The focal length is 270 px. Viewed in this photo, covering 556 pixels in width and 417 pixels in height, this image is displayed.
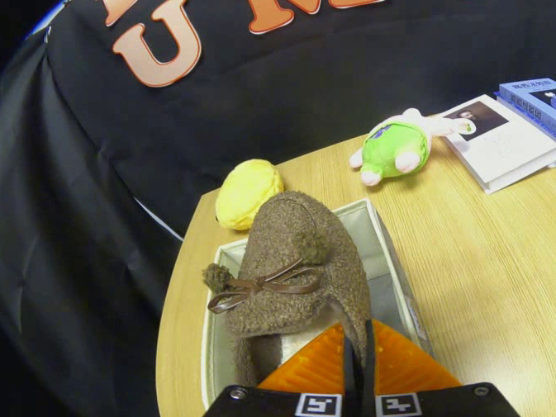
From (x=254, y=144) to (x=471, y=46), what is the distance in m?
0.74

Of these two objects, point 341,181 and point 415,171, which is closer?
point 415,171

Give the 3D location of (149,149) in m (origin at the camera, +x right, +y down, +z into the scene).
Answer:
(-0.497, -0.242, 0.911)

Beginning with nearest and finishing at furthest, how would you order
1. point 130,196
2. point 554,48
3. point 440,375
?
point 440,375, point 554,48, point 130,196

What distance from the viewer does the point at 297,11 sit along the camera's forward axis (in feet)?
1.68

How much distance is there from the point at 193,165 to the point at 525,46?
1.19 m

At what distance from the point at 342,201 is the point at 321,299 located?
42.8cm

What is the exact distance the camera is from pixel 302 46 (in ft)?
1.94

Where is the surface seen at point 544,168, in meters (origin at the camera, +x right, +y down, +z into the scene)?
(0.489, -0.096, 0.321)

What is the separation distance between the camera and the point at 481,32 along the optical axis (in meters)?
0.43

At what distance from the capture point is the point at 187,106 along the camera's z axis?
30.48 inches

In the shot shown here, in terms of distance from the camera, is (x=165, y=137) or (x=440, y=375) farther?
(x=165, y=137)

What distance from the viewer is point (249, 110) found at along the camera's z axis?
761 mm

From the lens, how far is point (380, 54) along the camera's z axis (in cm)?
56.9

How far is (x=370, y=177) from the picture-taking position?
18.82 inches

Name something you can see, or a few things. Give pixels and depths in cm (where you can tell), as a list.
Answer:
- open grey storage box (394, 266)
- white book (501, 142): 35.5 cm
- brown fuzzy shoe (295, 274): 14.4 cm
- yellow plush (247, 191): 56.6 cm

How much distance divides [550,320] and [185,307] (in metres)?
0.67

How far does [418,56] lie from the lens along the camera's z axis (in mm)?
546
